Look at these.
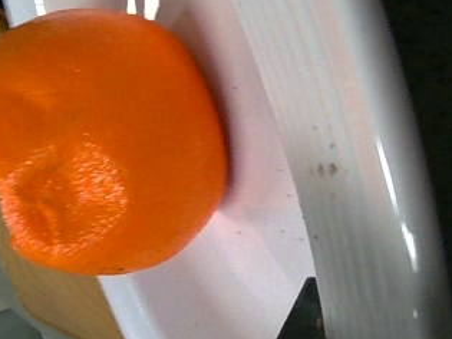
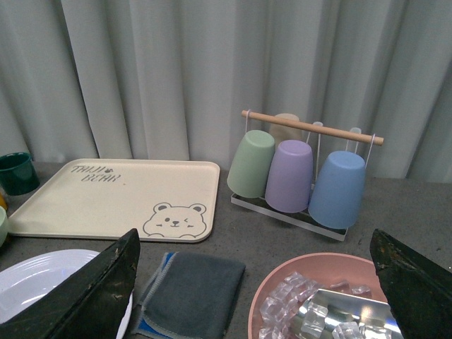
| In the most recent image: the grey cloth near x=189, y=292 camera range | 0.381m |
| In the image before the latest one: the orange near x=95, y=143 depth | 0.132m |
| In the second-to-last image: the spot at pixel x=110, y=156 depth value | 0.132m |
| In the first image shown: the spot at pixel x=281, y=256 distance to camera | 0.155m |
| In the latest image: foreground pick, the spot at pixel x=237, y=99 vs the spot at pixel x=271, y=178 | The spot at pixel x=271, y=178 |
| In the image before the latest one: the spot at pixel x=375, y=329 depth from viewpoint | 0.067m |
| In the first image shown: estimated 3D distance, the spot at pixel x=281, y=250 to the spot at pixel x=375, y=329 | 0.088m |
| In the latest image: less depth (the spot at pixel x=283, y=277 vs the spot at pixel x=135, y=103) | The spot at pixel x=283, y=277 |
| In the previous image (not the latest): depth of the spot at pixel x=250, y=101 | 0.145m |
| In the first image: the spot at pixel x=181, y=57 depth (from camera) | 0.147m |
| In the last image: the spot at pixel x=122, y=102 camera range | 0.647m |
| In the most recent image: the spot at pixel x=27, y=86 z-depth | 0.623m |
